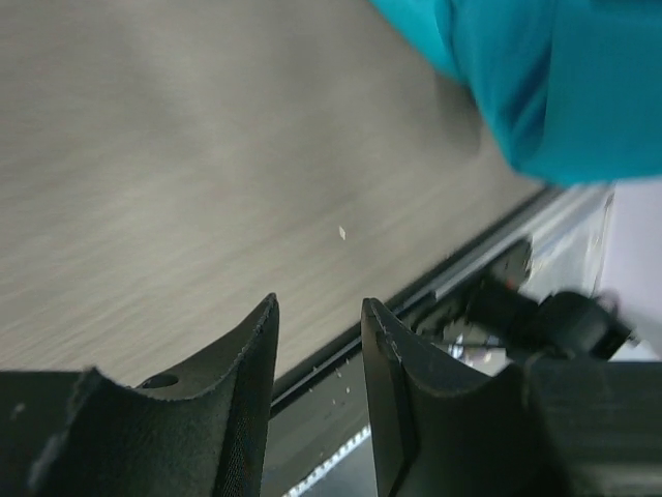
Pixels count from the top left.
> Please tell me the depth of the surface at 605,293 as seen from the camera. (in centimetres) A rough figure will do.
70 centimetres.
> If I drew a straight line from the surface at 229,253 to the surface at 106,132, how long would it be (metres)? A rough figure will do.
Straight line: 0.11 metres.
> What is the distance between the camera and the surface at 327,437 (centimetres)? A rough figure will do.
43 centimetres or so.
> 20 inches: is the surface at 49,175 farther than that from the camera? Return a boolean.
false
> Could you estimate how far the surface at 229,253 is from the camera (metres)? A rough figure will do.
The surface at 229,253 sits about 0.29 metres away.
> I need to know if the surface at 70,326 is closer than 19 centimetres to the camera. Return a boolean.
false
